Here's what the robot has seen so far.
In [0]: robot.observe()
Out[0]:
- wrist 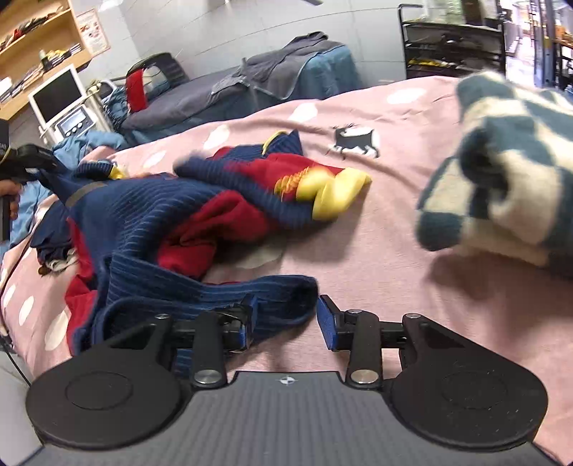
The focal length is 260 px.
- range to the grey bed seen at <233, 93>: 0.932 metres
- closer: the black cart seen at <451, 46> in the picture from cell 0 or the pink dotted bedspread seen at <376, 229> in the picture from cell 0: the pink dotted bedspread
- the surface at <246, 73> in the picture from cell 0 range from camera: 0.900 metres
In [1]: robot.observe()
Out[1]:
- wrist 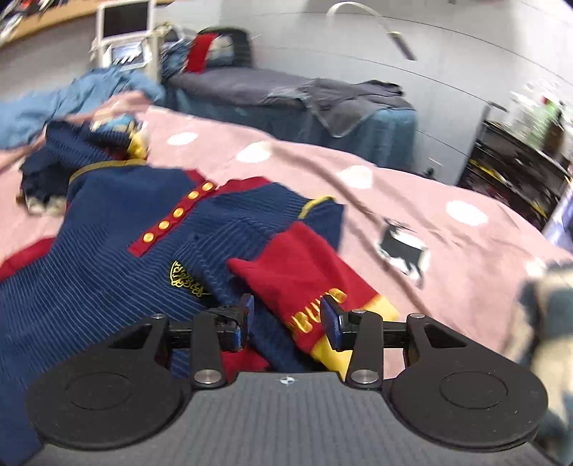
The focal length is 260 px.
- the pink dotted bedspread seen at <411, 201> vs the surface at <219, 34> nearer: the pink dotted bedspread seen at <411, 201>
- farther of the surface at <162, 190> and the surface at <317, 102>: the surface at <317, 102>
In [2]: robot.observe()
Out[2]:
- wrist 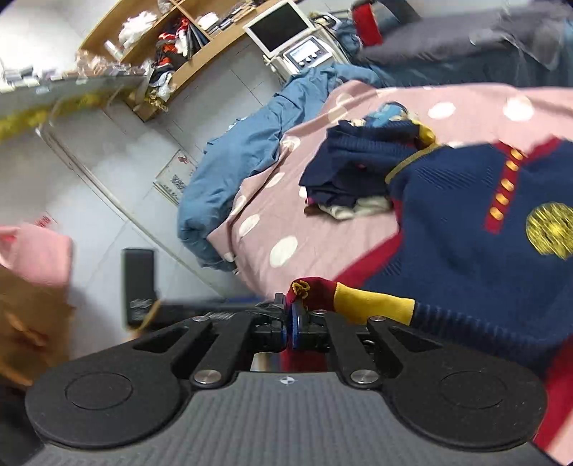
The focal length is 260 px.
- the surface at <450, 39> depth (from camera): 0.738 metres
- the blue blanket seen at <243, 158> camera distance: 0.747 metres
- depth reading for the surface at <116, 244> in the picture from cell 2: 0.806 metres
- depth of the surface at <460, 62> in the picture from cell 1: 0.898 metres
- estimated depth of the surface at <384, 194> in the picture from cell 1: 0.392 metres
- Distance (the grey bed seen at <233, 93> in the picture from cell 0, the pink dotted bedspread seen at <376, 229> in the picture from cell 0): 0.929 metres
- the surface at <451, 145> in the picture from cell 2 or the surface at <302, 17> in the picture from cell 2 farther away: the surface at <302, 17> in the picture from cell 2
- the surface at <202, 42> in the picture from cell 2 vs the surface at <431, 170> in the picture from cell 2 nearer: the surface at <431, 170> in the picture from cell 2
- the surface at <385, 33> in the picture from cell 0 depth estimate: 1.026 metres
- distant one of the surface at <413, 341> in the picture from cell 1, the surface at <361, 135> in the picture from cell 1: the surface at <361, 135> in the picture from cell 1
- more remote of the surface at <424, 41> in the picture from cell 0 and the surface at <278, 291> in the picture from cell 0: the surface at <424, 41> in the picture from cell 0
